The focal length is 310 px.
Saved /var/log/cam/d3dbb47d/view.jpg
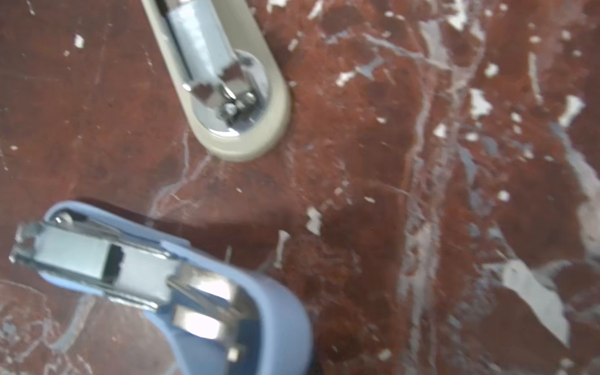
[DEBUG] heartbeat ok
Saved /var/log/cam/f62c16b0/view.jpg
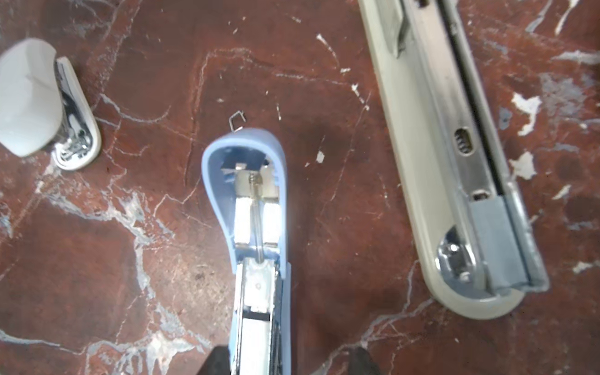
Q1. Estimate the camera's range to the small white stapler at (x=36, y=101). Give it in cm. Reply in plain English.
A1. The small white stapler at (x=36, y=101) sits about 13.1 cm away.

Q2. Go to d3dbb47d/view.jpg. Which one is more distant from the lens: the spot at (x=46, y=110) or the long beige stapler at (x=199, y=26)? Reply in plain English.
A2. I think the spot at (x=46, y=110).

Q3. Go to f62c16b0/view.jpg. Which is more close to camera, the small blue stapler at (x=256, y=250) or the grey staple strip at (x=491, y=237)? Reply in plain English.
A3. The grey staple strip, by the look of it.

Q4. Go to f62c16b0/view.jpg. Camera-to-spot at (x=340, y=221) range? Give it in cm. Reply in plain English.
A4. That's 14.0 cm.

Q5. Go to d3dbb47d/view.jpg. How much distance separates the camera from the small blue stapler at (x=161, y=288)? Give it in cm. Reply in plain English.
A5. Maybe 9.6 cm.

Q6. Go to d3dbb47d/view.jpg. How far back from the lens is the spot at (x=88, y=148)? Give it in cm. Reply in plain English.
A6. Roughly 11.9 cm from the viewpoint.

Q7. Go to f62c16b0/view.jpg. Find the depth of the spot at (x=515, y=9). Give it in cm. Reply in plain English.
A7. Somewhere near 13.9 cm.

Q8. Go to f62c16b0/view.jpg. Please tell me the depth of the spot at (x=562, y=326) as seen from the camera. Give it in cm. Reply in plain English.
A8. The spot at (x=562, y=326) sits about 12.4 cm away.

